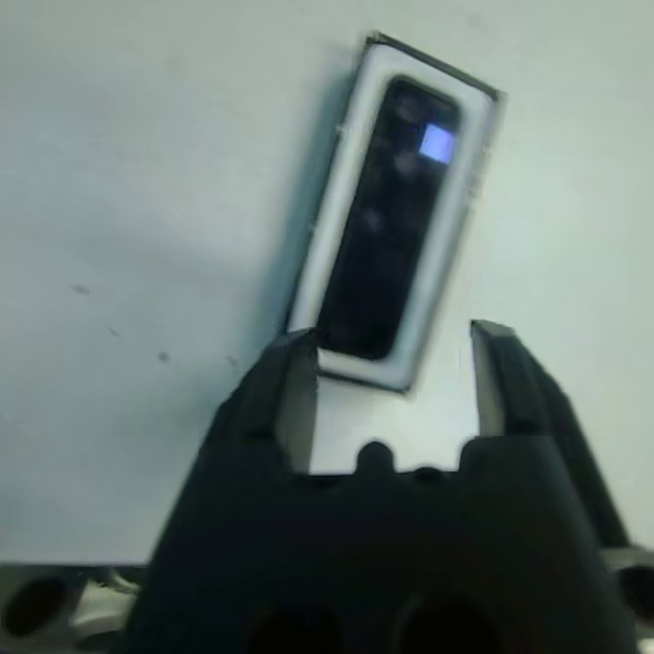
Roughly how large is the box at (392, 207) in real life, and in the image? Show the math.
Actual size ~ 10.3 cm
Endpoints: (340, 379), (438, 60)
Apparent size = sqrt((438 - 340)**2 + (379 - 60)**2) = 334 px
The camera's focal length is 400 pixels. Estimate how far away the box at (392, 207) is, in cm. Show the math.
Depth = focal length * actual size / apparent size = 400 * 10.3 / 334 = 12.3 cm
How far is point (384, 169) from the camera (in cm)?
12.4
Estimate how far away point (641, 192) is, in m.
0.17
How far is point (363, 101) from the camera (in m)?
0.12
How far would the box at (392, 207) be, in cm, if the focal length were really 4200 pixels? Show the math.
Depth = focal length * actual size / apparent size = 4200 * 10.3 / 334 = 129.5 cm
